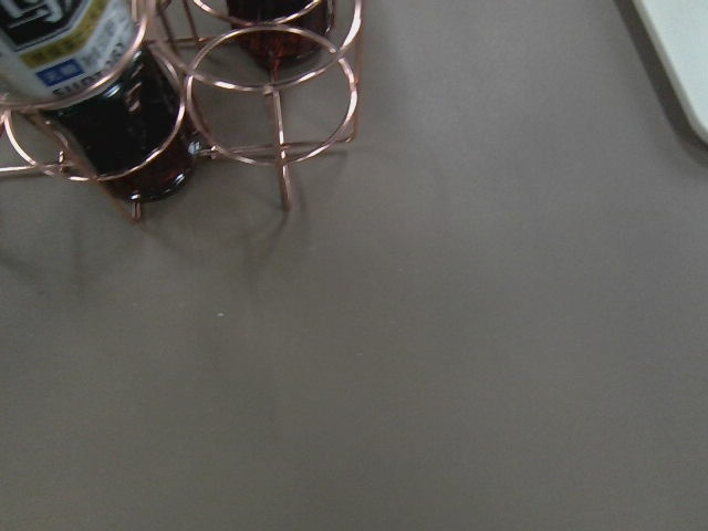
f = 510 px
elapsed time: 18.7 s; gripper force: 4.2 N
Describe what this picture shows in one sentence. A copper-coloured wire rack holding dark bottles stands on a plain grey surface, with the edge of a white object in the upper right corner.
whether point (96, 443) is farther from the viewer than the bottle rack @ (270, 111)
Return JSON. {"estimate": false}
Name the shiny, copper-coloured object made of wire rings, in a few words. A wire bottle rack
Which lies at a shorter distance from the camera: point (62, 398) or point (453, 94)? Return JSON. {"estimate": "point (62, 398)"}
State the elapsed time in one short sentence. The elapsed time is 18.7 s.
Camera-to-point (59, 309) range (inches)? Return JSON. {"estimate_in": 11}
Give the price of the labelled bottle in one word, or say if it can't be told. Unknown
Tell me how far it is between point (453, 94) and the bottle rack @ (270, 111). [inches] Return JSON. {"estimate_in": 5}
